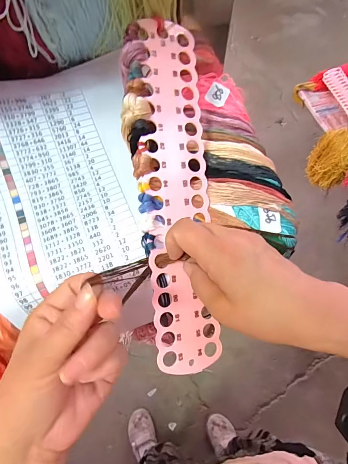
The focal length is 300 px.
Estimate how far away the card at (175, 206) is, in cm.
25.3
